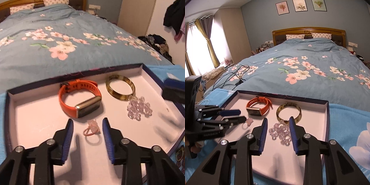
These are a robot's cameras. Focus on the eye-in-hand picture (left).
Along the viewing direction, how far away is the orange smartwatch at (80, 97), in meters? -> 0.18 meters
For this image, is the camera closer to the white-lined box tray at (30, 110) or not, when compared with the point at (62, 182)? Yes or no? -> no
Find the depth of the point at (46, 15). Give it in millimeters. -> 1065 millimeters
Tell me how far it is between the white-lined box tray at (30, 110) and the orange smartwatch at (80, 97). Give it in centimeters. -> 8 centimeters
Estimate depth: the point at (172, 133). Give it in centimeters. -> 15 centimeters
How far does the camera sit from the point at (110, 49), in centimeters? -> 50 centimeters
